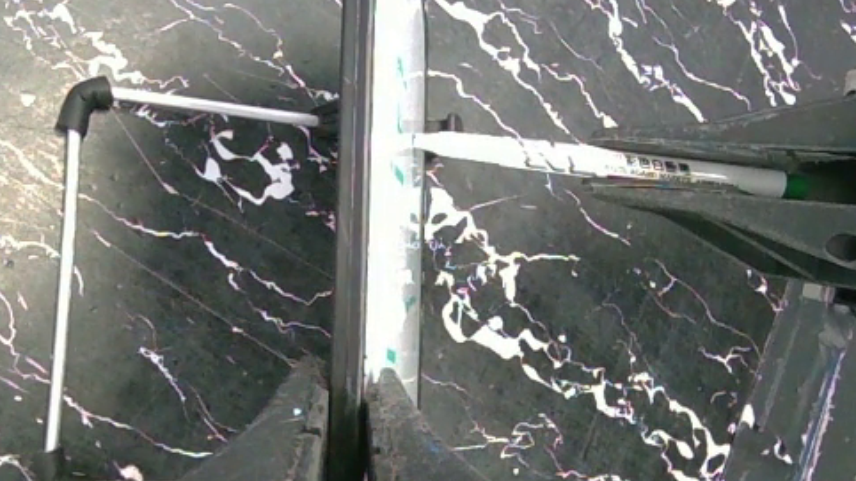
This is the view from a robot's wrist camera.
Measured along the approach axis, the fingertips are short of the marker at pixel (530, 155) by 114 millimetres.
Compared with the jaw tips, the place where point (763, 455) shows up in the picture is lower.
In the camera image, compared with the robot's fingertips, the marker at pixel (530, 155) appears higher.
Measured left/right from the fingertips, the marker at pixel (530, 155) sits 59 millimetres right.
